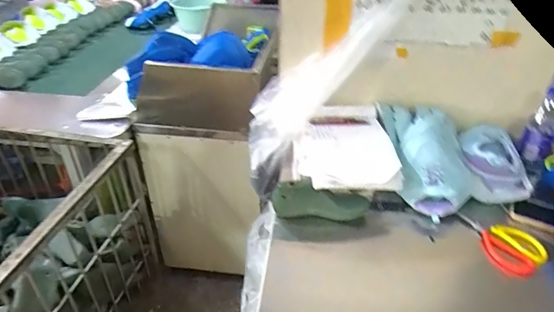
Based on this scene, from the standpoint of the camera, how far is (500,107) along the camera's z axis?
979 mm

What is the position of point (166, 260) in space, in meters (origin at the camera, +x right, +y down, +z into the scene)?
(-0.451, 0.427, 1.633)

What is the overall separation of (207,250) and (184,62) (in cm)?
76.7

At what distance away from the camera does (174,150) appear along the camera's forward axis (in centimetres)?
128.2

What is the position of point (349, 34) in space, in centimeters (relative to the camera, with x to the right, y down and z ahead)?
(16.1, -27.2, 88.3)

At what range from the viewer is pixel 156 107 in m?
1.341

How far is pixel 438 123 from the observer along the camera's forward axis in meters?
0.905

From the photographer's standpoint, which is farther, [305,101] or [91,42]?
[91,42]

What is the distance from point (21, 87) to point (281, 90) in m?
1.158

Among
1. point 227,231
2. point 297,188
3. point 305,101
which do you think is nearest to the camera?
point 297,188

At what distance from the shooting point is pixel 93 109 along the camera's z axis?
1301mm

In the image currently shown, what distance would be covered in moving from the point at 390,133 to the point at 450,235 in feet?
1.818

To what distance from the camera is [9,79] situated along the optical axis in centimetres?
155.7

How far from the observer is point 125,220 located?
45.93 inches

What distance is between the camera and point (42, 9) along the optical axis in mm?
2461

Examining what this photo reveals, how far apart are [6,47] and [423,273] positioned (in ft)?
7.058

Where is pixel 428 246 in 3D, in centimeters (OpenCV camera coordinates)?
(49.7, 29.6, 130.2)

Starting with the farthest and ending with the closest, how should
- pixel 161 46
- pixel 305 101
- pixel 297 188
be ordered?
pixel 161 46
pixel 305 101
pixel 297 188

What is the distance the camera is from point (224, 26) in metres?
1.579

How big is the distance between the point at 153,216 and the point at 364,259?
800mm

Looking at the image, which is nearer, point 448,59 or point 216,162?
point 448,59

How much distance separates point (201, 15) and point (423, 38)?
4.226 feet

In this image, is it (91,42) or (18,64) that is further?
(91,42)
